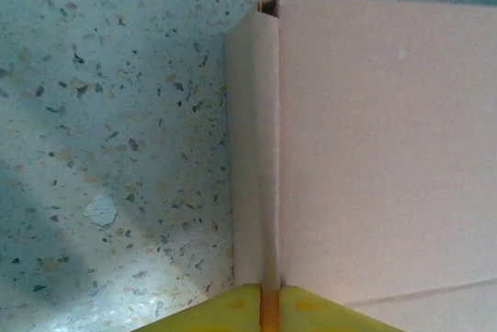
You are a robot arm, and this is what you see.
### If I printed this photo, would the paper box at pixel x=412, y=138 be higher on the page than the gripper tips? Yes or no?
yes

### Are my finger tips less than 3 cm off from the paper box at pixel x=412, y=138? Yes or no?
no

